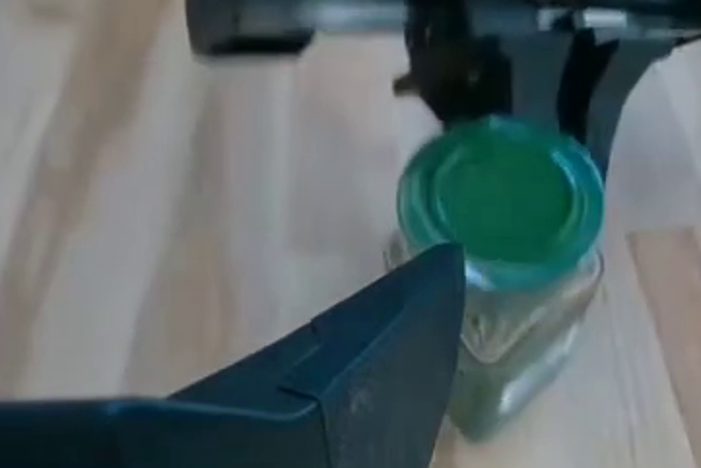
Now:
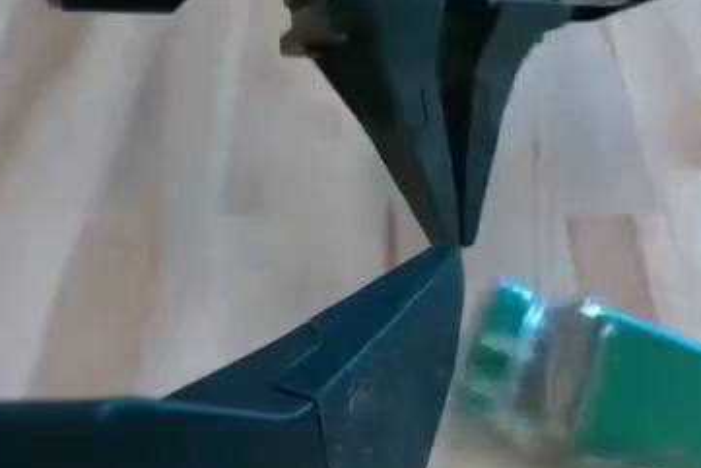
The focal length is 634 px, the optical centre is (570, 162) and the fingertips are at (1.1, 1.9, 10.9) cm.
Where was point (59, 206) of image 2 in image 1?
[131, 247]
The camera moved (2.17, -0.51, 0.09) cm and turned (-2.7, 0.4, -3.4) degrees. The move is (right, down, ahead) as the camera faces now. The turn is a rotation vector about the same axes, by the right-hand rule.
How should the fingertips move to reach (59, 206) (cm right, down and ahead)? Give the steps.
In image 1: (131, 247)
Lens distortion: small
Corrected for the turn = (131, 247) rotated by (2.7, -0.4, 3.4) degrees = (123, 191)
Parallax in x = 123 - 59 = 64 px
Pixels from centre = 123 - 570 = -447 px
Depth = (focal length * move right - pixels from centre * move ahead) / parallax = (634 * 2.17 - (-447) * 0.09) / 64 = (1375.78 - (-40.23)) / 64 = 1416.01 / 64 = 22.1 cm
Right of the camera ≈ -18.1 cm
Down from the camera ≈ 1.6 cm
Offset = (right, down, depth) - fingertips = (-18.1, 1.6, 22.1) - (1.1, 1.9, 10.9) = (-19.2, -0.3, 11.2) cm
Between the fingers? no
